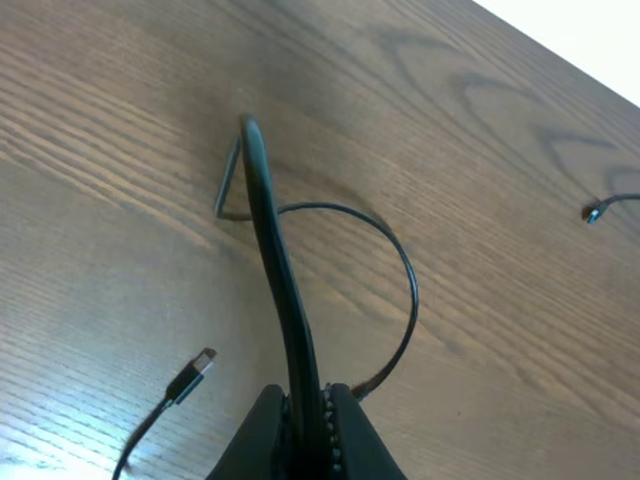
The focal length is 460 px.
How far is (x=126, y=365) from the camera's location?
334 mm

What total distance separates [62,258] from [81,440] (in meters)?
0.131

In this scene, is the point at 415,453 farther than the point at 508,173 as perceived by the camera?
No

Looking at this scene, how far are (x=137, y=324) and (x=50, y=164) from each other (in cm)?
13.5

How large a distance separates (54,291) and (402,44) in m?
0.376

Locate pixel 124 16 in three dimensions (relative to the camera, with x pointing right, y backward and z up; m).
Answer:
(-0.159, -0.373, 0.182)

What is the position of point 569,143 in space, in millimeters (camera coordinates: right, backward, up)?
(267, -504, 104)

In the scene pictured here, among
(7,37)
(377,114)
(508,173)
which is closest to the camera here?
(7,37)

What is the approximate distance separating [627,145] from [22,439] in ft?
2.115

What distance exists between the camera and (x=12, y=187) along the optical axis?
328 millimetres

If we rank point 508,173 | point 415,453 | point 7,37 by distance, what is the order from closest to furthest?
point 7,37 < point 415,453 < point 508,173

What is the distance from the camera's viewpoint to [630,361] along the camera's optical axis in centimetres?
48.6

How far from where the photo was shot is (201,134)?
378 millimetres

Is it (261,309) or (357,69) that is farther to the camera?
(357,69)

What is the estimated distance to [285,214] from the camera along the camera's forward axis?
0.391 metres

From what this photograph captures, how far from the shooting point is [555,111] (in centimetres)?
50.5

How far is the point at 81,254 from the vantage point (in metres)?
0.336

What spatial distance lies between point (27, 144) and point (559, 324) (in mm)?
497

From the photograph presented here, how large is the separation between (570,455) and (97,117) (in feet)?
1.708

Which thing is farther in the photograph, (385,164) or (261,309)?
(385,164)

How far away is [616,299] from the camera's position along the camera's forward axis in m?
0.492

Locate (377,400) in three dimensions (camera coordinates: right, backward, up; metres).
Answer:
(0.048, -0.392, -0.137)

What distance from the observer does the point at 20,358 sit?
31.3 centimetres
